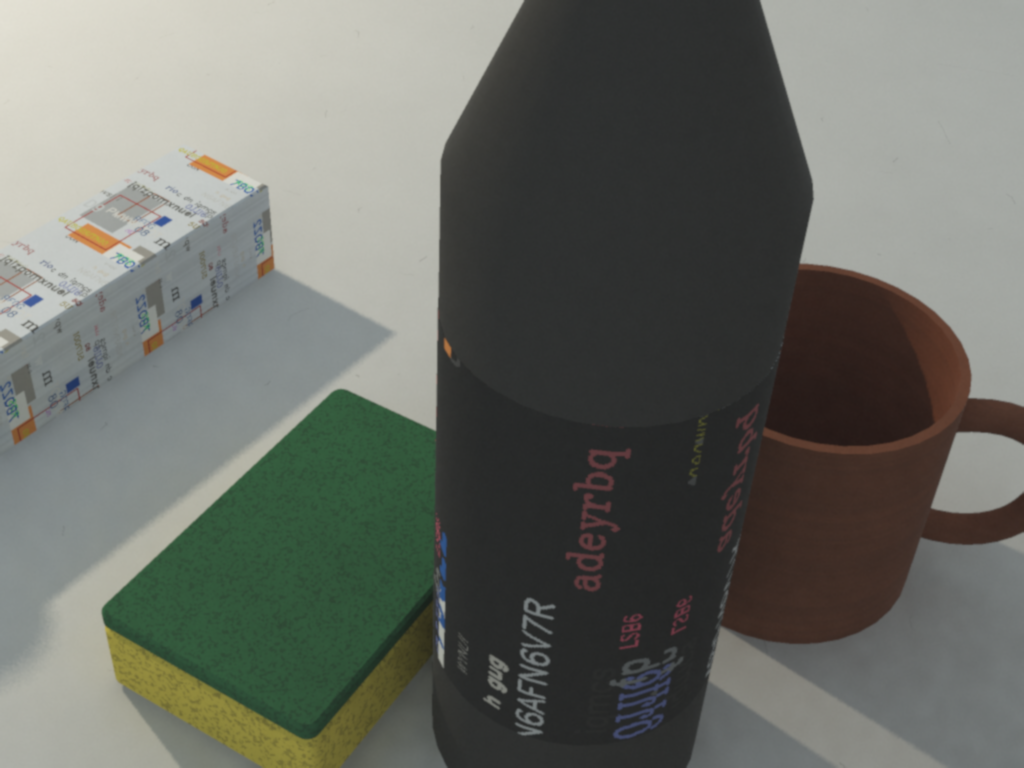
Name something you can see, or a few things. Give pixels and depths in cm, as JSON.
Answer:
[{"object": "sponge", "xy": [293, 592], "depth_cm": 41.4}]

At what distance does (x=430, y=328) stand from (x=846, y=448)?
0.200 metres

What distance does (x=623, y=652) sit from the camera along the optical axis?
347 millimetres

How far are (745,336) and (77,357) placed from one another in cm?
28.5

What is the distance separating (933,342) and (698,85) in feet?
0.672

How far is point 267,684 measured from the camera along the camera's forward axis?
390 mm

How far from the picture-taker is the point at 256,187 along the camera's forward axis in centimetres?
54.6

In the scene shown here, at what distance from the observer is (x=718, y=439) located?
1.015 feet

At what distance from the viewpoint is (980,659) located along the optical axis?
0.448 m

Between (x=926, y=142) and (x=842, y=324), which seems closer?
(x=842, y=324)

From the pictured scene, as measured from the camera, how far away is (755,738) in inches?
16.64

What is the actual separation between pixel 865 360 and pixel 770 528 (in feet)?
0.262

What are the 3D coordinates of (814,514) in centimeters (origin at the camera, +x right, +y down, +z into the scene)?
(8.4, 3.6, 41.1)

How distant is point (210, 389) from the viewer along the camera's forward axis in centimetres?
52.1

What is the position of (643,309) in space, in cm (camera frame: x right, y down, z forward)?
(2.5, -1.4, 27.7)

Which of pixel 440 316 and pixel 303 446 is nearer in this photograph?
pixel 440 316

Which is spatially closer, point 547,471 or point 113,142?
point 547,471

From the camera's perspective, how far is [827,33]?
0.735m
